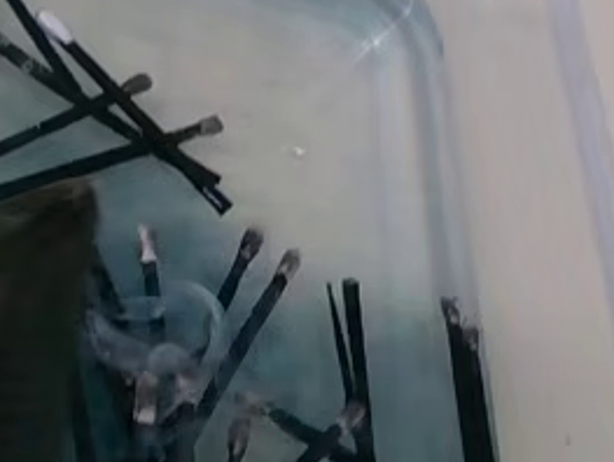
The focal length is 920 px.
point 276,346 camera depth (inches) ... 7.3
depth reading for point 222,337 (inches) ... 7.0
point 498,318 depth value (inches) ... 8.5
nearer of point 412,94 and point 199,87 ... point 199,87
point 412,94 ↔ point 498,318 distance (inches) ... 2.3
point 278,64 distance from lens (inches) ... 8.4
